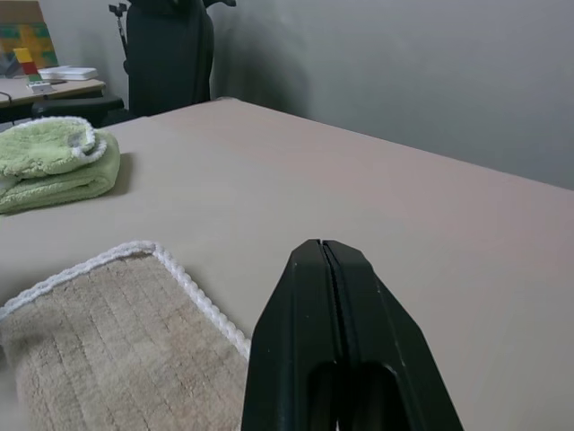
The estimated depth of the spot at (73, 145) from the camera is 43.2 centimeters.
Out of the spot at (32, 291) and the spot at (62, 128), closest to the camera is the spot at (32, 291).
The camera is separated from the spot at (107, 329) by 22.4 centimeters.
